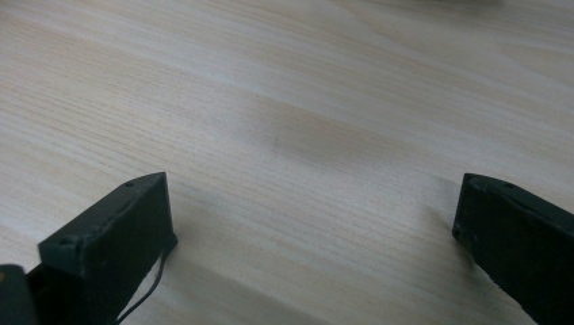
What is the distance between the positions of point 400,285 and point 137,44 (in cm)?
14.6

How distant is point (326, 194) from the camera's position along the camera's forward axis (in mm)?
103

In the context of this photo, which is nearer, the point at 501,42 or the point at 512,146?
the point at 512,146

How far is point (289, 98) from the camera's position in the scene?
12.1cm

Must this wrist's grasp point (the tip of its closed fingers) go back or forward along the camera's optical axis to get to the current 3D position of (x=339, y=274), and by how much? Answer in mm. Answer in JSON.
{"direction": "back", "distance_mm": 21}

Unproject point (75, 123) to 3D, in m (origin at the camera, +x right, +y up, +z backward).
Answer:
(-0.084, 0.015, -0.116)

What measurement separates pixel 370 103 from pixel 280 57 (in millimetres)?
44

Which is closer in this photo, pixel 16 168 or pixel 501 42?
pixel 16 168

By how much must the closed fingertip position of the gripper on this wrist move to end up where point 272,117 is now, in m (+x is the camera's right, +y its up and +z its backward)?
(-0.014, 0.024, -0.005)

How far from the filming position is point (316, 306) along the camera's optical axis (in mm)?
88

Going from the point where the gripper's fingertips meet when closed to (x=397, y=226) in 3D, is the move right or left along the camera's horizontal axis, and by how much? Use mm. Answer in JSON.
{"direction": "right", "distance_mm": 28}

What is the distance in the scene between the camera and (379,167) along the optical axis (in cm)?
10.7

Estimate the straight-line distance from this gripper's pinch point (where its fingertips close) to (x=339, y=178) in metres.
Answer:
0.01

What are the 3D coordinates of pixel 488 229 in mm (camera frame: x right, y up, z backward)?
(51, -17, -73)

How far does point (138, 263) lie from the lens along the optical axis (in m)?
0.07

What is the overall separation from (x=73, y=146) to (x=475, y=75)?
0.547 ft

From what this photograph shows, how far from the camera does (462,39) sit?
13.5 cm

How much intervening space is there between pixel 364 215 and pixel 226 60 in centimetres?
8.8

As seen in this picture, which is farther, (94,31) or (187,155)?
(94,31)

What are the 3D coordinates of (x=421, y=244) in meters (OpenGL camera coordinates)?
(0.044, -0.027, -0.095)

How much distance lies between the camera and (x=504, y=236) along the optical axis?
6.9 cm

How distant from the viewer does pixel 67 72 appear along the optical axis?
0.13 metres

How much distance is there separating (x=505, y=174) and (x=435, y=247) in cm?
4.0

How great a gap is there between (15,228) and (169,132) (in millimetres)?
59

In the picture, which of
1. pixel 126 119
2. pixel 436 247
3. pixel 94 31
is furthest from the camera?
pixel 94 31

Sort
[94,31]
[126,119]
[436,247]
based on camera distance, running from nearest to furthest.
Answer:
[436,247] < [126,119] < [94,31]

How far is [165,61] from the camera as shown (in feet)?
0.43
